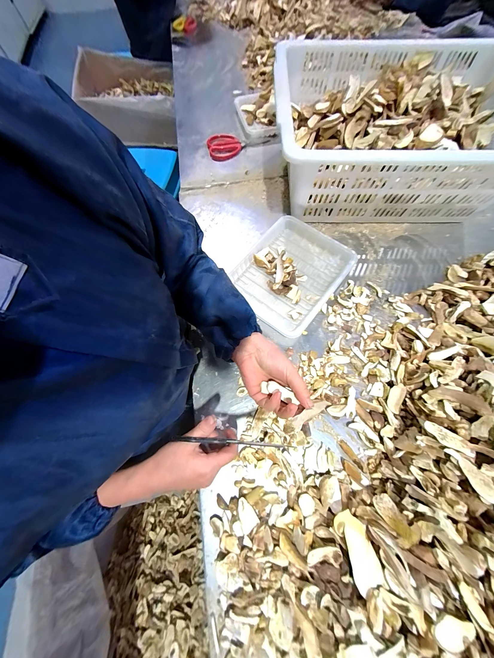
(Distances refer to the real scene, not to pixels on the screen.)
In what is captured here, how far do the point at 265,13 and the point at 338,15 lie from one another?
34.1 centimetres

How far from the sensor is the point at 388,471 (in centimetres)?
36.7

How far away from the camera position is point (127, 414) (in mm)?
223

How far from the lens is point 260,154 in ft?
2.275

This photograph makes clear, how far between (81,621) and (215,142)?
115.5 centimetres

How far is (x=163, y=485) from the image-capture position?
284mm

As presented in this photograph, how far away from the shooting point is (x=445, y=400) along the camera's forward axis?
1.178 ft

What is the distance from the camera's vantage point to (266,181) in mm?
662

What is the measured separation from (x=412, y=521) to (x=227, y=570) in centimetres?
26.9

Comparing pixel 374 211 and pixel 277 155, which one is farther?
pixel 277 155

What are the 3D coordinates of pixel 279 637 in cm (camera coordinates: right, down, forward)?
(4.2, 39.9, 29.2)

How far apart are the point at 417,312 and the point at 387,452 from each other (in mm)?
294

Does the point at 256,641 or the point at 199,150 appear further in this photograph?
the point at 199,150

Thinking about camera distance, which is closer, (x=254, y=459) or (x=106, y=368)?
(x=106, y=368)

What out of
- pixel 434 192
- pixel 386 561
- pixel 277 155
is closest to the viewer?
pixel 386 561

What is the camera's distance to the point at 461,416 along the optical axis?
1.138 ft

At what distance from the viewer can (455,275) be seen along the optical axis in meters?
0.509

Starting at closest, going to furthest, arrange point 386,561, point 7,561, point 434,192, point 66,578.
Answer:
point 7,561
point 386,561
point 66,578
point 434,192

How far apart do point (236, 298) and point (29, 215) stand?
0.731 feet

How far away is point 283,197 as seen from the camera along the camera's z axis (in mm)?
631

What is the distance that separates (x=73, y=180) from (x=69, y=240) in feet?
0.139

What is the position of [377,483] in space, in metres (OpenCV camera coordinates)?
(0.215, 0.255, 0.373)

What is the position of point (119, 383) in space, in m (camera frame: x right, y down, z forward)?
(-0.118, 0.050, 0.209)
